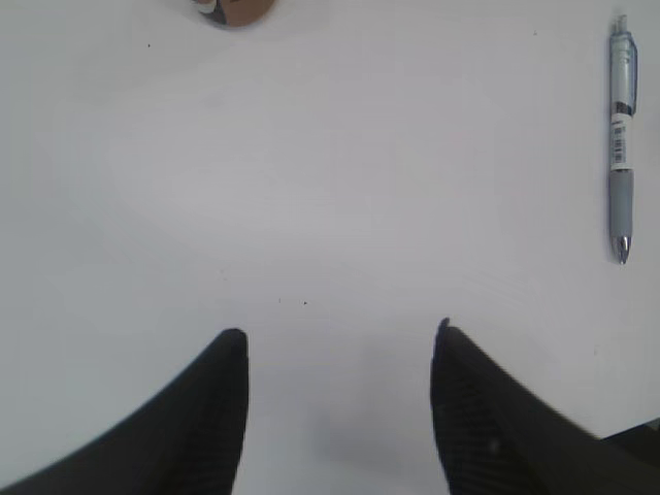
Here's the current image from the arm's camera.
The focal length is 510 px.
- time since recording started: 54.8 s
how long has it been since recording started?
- it's been 54.8 seconds since recording started.
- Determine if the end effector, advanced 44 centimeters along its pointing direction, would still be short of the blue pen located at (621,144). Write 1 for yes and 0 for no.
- 0
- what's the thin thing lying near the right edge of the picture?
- a pen
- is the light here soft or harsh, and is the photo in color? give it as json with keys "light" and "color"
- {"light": "soft", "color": true}
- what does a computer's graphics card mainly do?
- it mainly handles drawing the images that show up on the screen.
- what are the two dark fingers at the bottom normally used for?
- gripping and picking things up
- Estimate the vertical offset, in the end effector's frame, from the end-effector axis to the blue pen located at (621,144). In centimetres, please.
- Up by 1.1 centimeters
